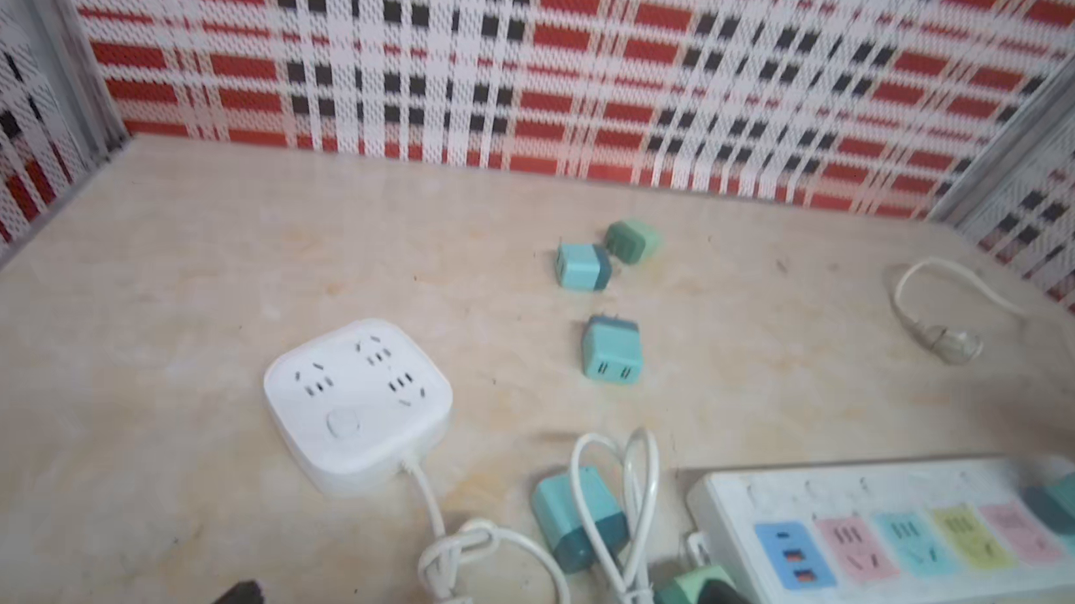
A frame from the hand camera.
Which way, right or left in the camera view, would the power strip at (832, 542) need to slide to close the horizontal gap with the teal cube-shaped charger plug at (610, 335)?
Left
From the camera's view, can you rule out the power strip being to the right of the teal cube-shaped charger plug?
No
